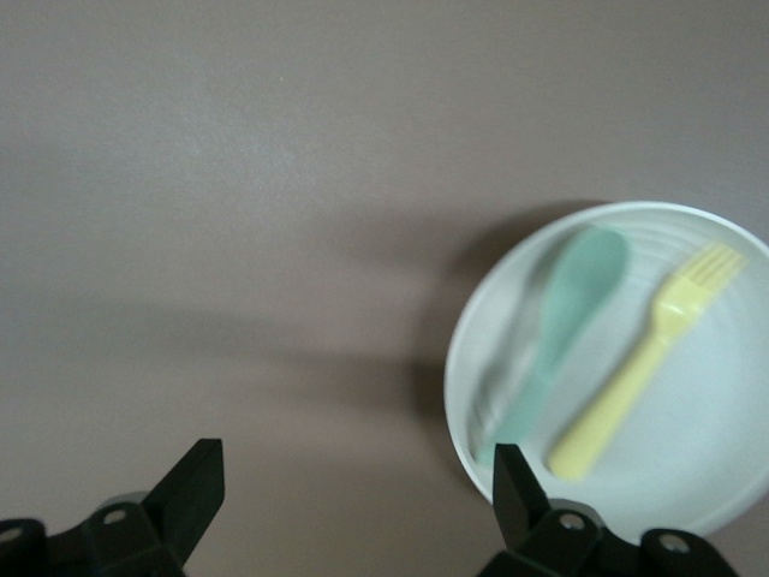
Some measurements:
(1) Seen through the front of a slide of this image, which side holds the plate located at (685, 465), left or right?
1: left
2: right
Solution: 2
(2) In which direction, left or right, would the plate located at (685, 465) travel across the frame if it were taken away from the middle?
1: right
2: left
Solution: 1
